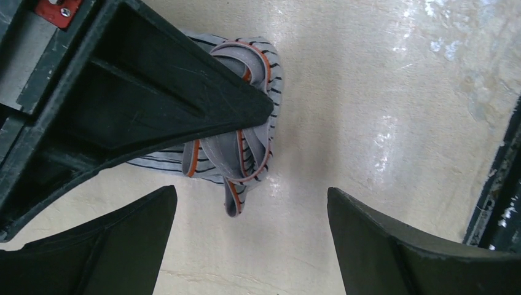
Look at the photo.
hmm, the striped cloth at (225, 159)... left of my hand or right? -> Left.
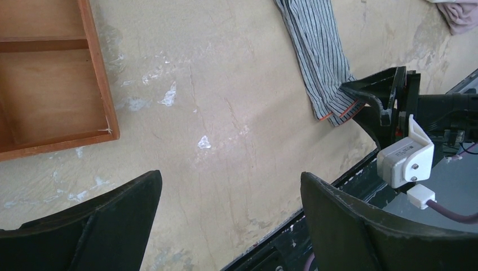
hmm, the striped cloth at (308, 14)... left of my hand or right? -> Right.
